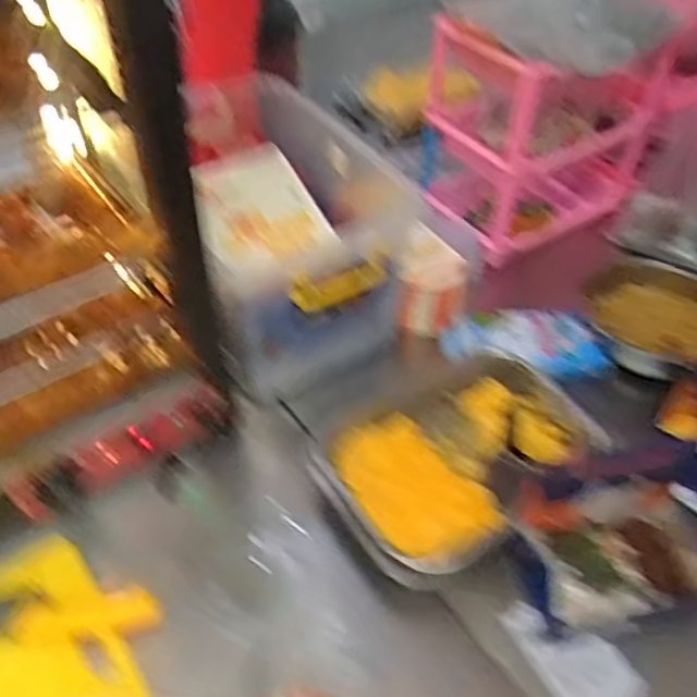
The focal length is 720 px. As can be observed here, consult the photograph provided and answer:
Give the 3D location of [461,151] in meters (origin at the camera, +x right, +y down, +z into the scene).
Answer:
(0.165, -0.288, 1.049)

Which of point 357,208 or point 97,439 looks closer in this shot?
point 97,439

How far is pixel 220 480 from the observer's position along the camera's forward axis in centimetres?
90.3

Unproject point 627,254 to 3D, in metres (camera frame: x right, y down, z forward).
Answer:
(0.446, -0.150, 1.144)

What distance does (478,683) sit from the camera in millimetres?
697

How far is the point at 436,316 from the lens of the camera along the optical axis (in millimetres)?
991

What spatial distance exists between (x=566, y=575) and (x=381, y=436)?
24.5cm

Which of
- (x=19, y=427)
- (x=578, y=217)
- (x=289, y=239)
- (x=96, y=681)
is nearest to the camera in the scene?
(x=96, y=681)

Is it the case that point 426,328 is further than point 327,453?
Yes

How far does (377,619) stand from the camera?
72.5cm

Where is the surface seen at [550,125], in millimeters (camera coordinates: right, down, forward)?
(300, -330, 1064)

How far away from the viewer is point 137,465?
2.596 ft

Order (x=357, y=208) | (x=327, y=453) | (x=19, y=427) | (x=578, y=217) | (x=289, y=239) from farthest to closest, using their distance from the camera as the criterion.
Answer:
(x=578, y=217)
(x=357, y=208)
(x=289, y=239)
(x=327, y=453)
(x=19, y=427)

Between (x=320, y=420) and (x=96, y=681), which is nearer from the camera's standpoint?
(x=96, y=681)

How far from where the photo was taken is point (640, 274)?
3.454 ft

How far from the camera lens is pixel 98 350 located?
0.791 meters

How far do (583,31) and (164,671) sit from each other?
830mm

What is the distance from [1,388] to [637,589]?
66.9 cm

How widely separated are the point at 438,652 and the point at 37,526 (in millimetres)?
432

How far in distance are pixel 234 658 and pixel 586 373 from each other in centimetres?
55.3

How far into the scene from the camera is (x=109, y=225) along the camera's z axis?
755 mm

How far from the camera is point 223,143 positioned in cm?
107.0

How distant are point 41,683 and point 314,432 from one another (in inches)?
15.79
